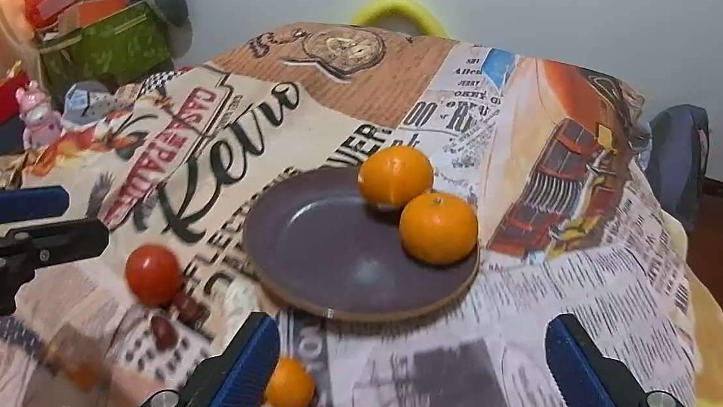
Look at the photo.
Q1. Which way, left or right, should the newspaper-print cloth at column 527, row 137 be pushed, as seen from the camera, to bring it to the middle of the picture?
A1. Left

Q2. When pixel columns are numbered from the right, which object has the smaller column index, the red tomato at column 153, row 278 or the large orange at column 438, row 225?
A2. The large orange

